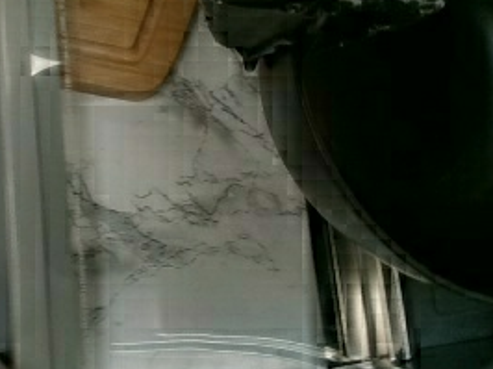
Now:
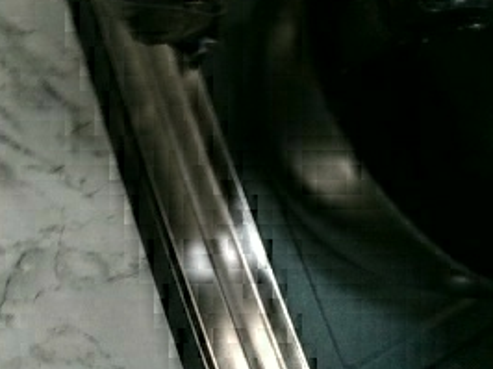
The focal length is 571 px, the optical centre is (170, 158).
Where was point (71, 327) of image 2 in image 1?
[251, 236]
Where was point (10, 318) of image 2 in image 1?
[216, 222]
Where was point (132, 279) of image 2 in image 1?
[296, 216]
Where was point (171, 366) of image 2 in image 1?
[309, 277]
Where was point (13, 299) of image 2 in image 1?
[220, 212]
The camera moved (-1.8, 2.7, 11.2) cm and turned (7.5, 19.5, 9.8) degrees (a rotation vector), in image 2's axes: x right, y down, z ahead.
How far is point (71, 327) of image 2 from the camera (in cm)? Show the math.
In image 1: (251, 236)
Lens distortion: small
With the camera's turn undone = (251, 236) rotated by (-7.5, -19.5, -9.8) degrees = (74, 316)
Disparity in y = 316 - 327 = -11 px
Pixels from centre = 316 - 158 = 158 px
Depth = (focal length * move down - pixels from centre * move ahead) / disparity = (571 * 2.7 - 158 * 11.2) / (-11) = (1541.7 - 1769.6) / (-11) = -227.9 / (-11) = 20.7 cm
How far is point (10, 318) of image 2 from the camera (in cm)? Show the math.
In image 1: (216, 222)
Lens distortion: small
With the camera's turn undone = (216, 222) rotated by (-7.5, -19.5, -9.8) degrees = (35, 311)
Disparity in x = 35 - 10 = 25 px
Pixels from centre = 35 - 170 = -135 px
Depth = (focal length * move right - pixels from centre * move ahead) / disparity = (571 * (-1.8) - (-135) * 11.2) / 25 = (-1027.8 - (-1512)) / 25 = 484.2 / 25 = 19.4 cm
